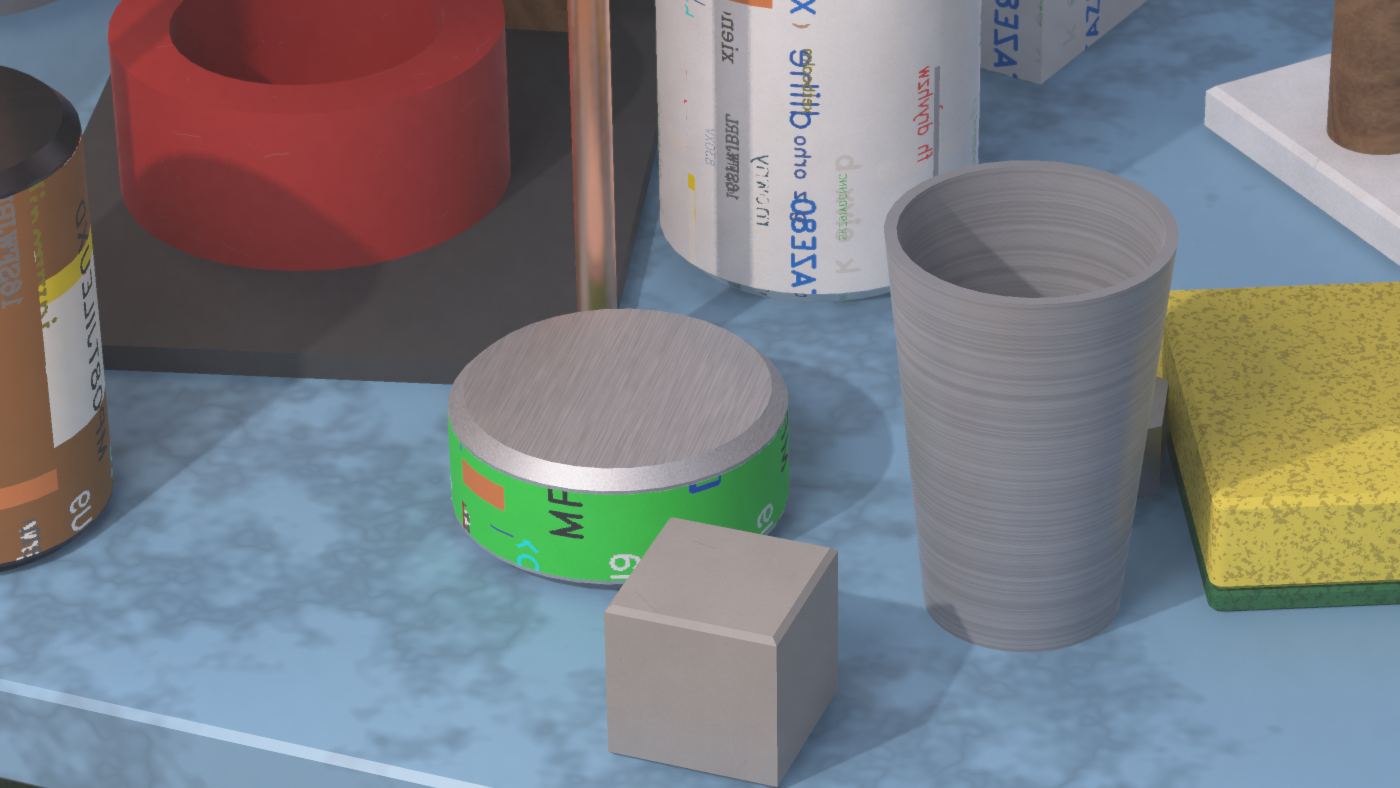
I'd like the distance from the camera to the cube seen at 722,651.
The cube seen at 722,651 is at a depth of 1.09 m.
I need to know if pixel 653,755 is closer than 0.5 m to the camera. Answer yes or no.
no
Camera distance of the cup seen at 1027,389?
The cup seen at 1027,389 appears at a camera distance of 1.10 m.
